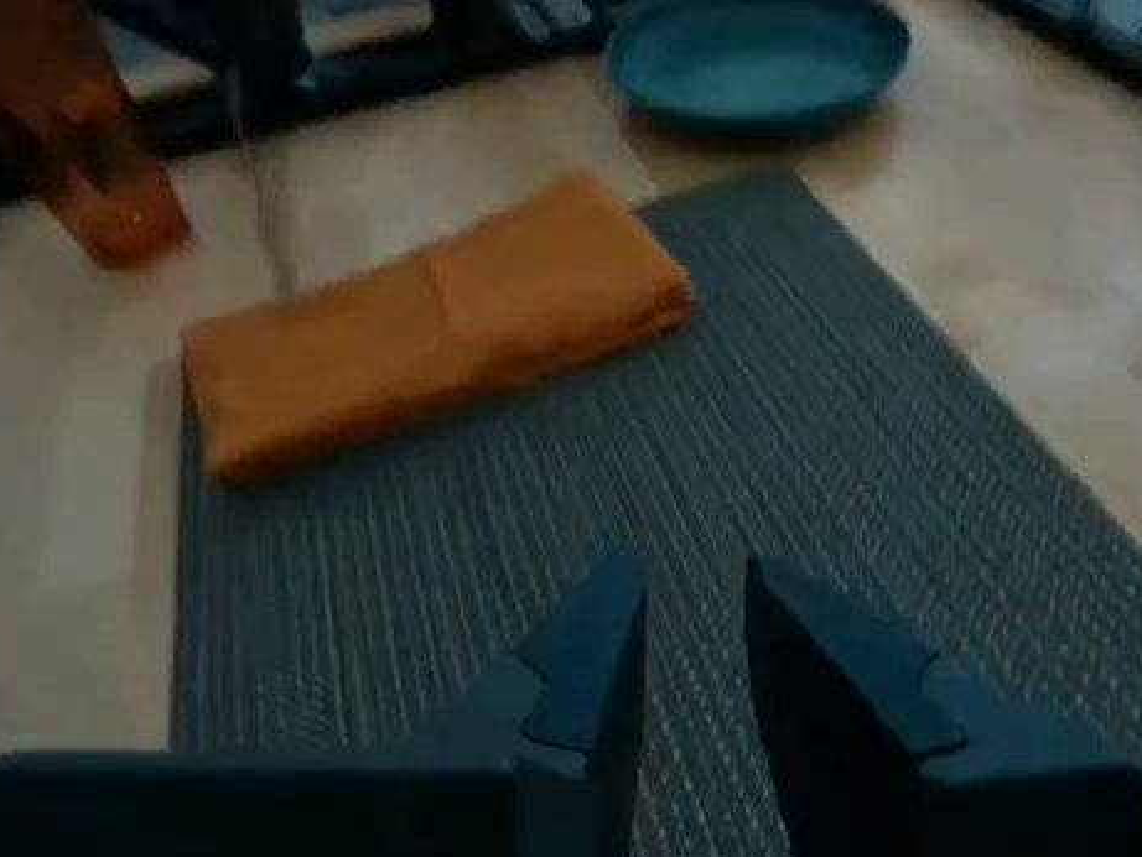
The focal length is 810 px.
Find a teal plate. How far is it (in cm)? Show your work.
Location: (724, 65)
Opposite edges: (608, 68), (900, 68)
Size in the image = 900 - 608 = 292 px
Actual size ≈ 20.3 cm
Distance from the camera = focal length · actual size / size in the image = 810 · 20.3 / 292 = 56.3 cm
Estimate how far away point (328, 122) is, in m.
0.64
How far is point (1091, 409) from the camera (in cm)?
35.4
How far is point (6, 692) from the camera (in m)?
0.32
